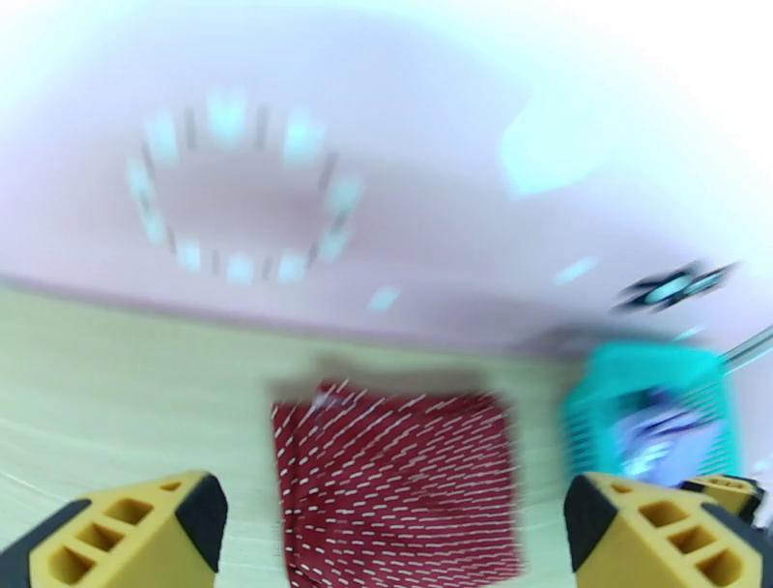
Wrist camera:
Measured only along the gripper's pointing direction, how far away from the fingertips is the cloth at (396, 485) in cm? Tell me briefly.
Around 15.5 cm to go.

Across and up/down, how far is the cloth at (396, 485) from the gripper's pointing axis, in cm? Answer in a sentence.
It's 0.3 cm to the right and 19.9 cm down.

